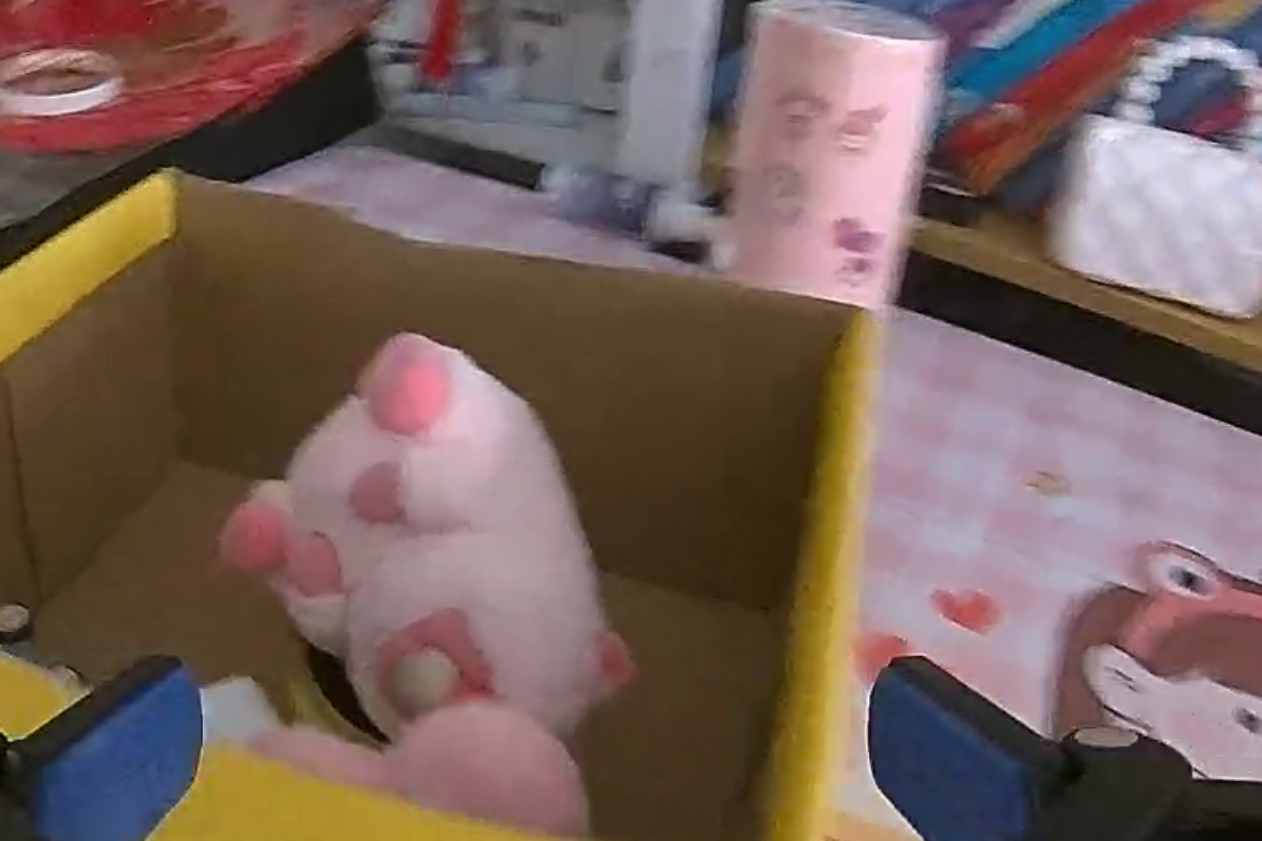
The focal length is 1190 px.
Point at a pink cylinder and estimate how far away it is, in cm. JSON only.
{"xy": [840, 94], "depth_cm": 48.9}
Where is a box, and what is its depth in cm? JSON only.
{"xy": [75, 430], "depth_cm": 36.0}
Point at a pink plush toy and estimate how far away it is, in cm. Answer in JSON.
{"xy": [426, 551], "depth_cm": 26.3}
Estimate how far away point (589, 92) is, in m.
0.833
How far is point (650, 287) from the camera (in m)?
0.351
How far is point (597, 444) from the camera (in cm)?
37.9
